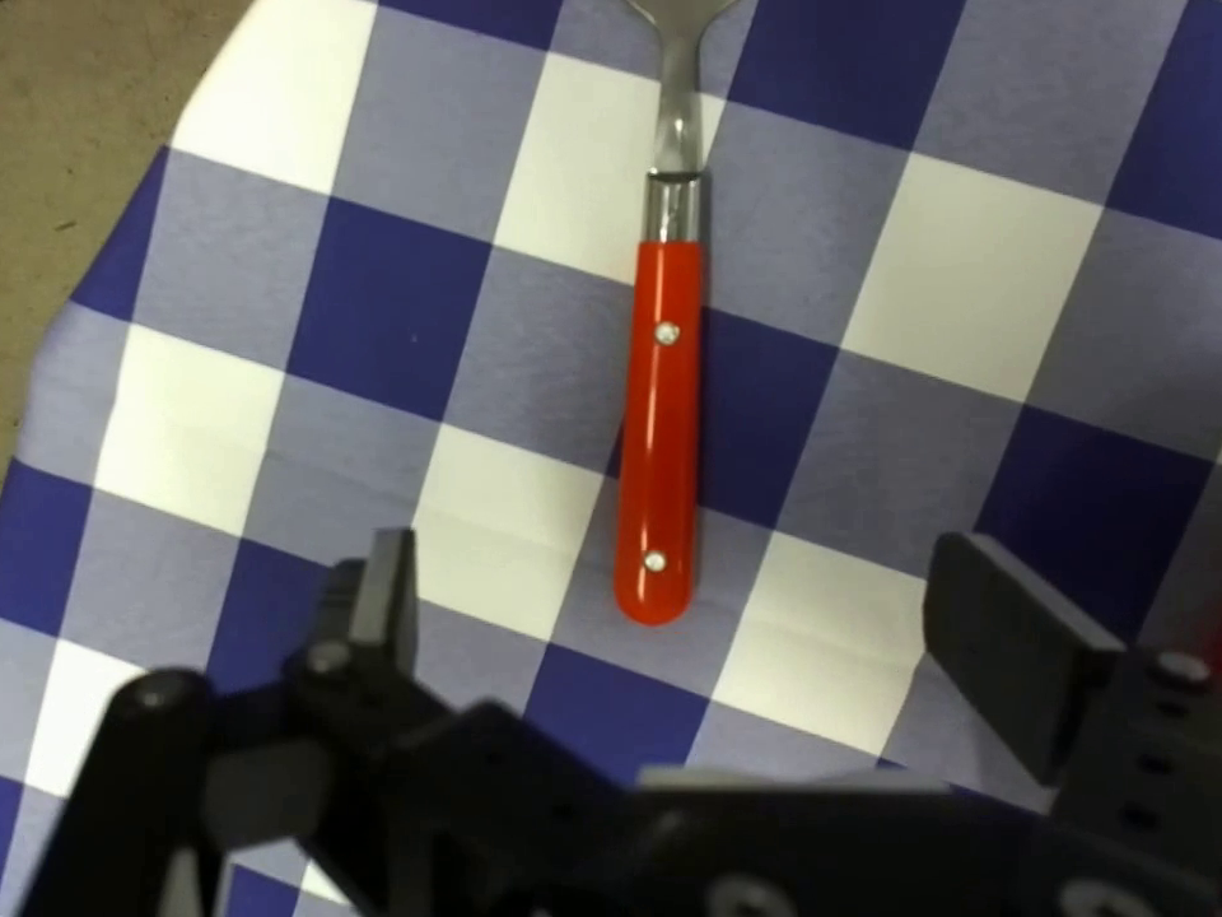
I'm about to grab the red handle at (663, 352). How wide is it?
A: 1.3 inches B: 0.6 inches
B
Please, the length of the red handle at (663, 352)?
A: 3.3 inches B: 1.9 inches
A
